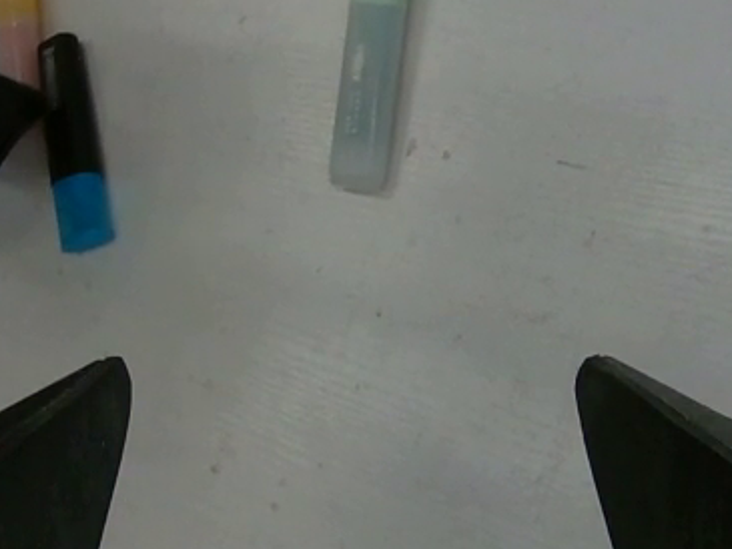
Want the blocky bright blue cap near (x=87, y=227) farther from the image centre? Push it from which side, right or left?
right

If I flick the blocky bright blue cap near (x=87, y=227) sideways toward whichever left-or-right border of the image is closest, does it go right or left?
left

